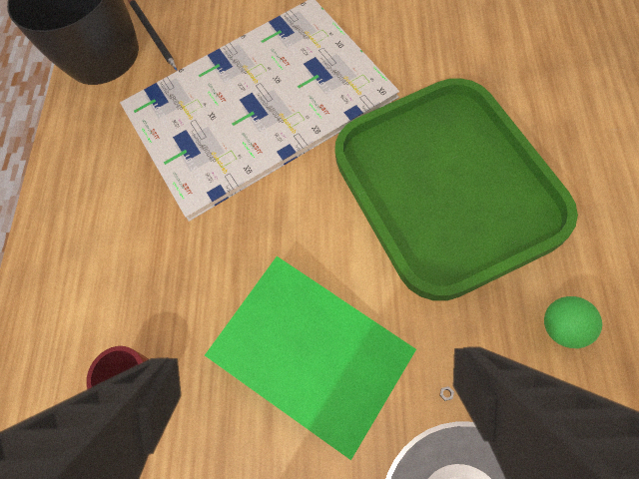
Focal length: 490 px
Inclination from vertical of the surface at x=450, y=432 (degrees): 20
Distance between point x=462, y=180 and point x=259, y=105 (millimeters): 218
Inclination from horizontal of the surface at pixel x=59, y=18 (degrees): 82
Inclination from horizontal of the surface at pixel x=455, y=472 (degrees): 5
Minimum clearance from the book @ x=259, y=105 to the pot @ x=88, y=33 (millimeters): 40
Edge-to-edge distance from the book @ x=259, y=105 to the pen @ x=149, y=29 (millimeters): 6
